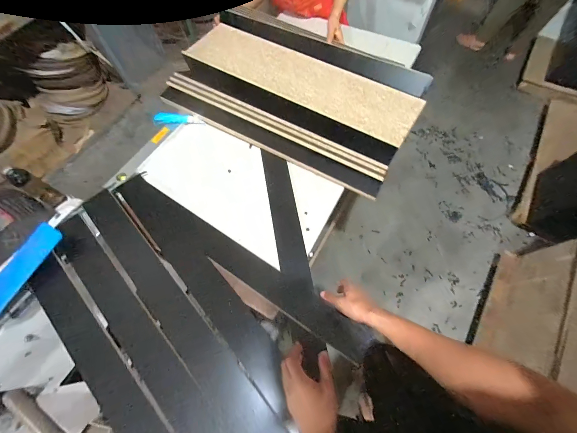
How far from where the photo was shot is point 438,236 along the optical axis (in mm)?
1564

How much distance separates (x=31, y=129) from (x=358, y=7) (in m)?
2.262

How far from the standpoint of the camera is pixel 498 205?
1570 mm

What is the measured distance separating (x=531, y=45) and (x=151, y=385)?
9.462ft

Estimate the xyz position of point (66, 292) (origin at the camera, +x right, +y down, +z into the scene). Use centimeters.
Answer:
(-56.4, 19.4, 66.3)

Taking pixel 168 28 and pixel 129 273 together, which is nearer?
pixel 129 273

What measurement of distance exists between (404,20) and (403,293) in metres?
1.632

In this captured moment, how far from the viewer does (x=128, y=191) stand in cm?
85.2

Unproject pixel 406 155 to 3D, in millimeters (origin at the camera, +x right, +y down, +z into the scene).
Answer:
(814, -423, 1802)

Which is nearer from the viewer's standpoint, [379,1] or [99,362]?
[99,362]

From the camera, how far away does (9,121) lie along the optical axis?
1624 mm

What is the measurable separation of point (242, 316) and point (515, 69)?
8.220 feet

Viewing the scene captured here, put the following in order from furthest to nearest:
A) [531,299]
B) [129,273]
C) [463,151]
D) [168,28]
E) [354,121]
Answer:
[168,28] > [463,151] > [531,299] > [354,121] > [129,273]

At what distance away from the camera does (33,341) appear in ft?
2.477

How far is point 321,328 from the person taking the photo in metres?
0.684

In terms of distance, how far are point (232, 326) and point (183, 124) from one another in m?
0.735

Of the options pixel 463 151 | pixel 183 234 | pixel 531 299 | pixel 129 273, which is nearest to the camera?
pixel 129 273

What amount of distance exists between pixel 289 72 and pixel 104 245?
83.7 cm

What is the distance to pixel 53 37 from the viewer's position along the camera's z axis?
164.6 centimetres

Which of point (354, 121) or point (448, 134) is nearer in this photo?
point (354, 121)

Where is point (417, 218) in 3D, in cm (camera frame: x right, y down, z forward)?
(80.4, 1.2, 162.3)

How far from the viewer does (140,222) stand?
2.578 feet

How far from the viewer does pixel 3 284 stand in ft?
2.192
